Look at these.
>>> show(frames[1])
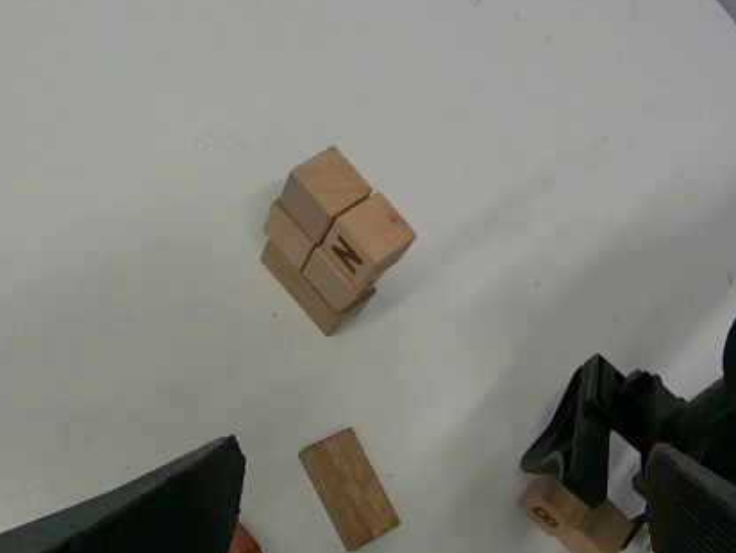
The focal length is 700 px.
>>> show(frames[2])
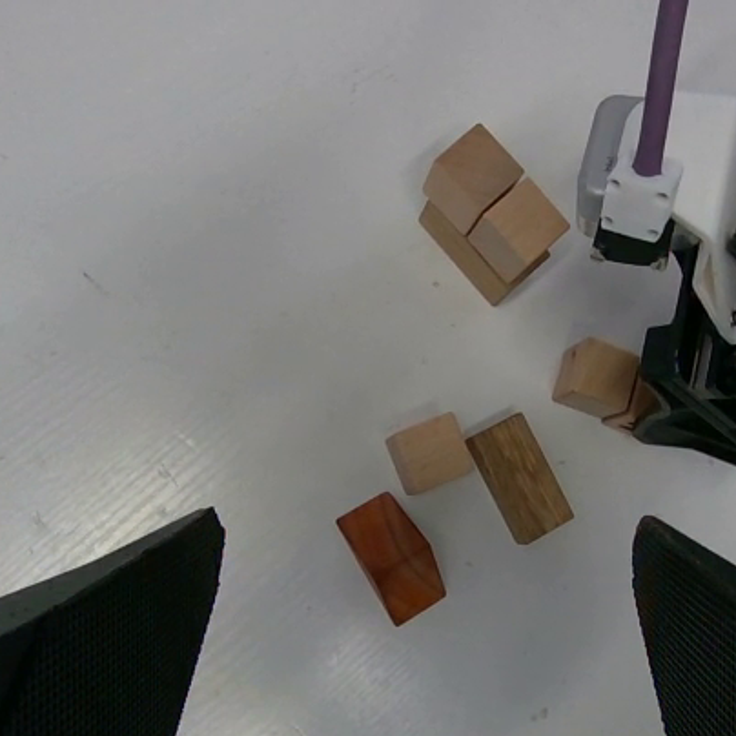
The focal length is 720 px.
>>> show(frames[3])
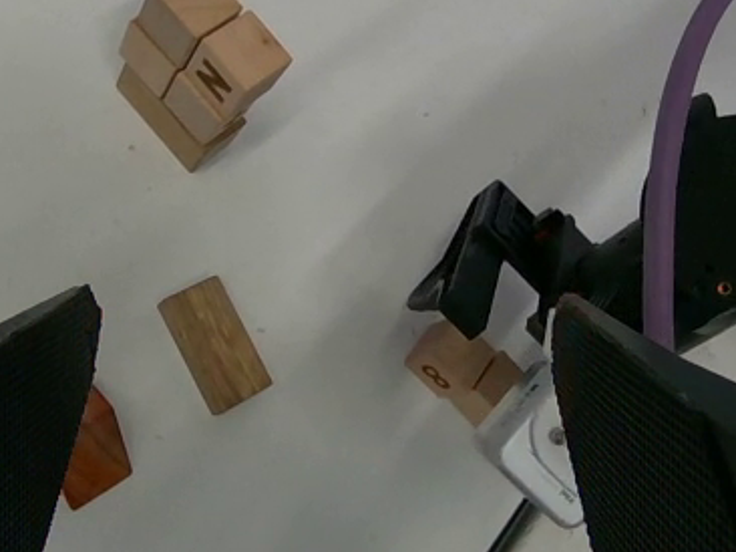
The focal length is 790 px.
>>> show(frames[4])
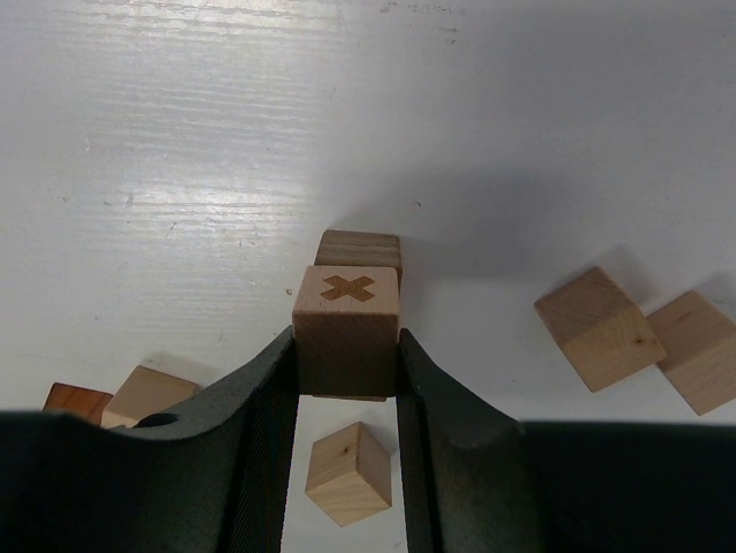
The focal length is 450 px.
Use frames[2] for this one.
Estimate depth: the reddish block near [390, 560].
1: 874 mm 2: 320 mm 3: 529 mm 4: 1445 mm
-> 2: 320 mm
